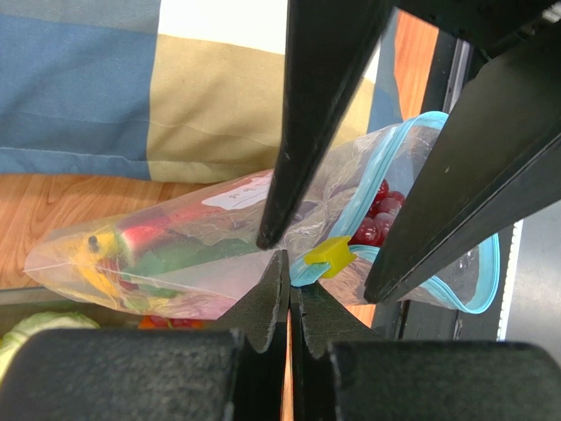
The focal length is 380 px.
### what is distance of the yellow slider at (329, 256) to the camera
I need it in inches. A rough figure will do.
4in

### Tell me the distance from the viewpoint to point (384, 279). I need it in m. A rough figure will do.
0.10m

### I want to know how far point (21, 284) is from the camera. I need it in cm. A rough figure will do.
39cm

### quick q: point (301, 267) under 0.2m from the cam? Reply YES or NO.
YES

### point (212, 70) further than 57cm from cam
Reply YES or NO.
NO

